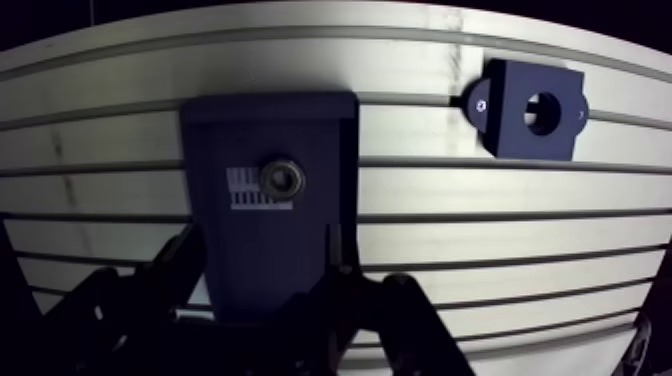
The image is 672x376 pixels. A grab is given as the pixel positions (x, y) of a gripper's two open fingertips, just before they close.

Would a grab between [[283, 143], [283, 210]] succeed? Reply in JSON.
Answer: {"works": true}

